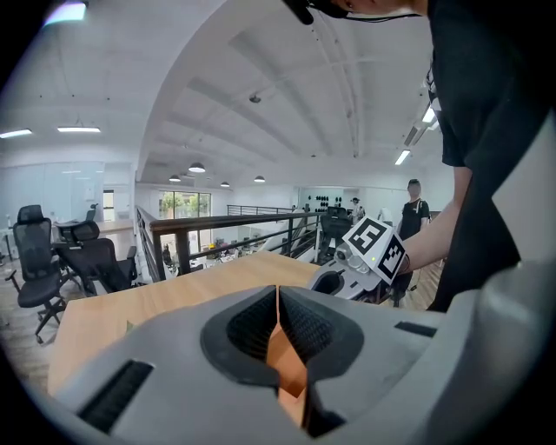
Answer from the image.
Operator: Which object lies further away from the lens, the surface at 307,155 or the surface at 379,184?
Robot: the surface at 307,155
Operator: how far away is the surface at 161,205 from the surface at 294,149
A rough figure will do.
Robot: 660 cm
Operator: From this vantage point, how far off is the surface at 241,193? A rough figure will do.
Robot: 696 cm
Operator: Tell me the distance from the viewpoint to the surface at 294,149. A rough figure will do.
Robot: 514 cm
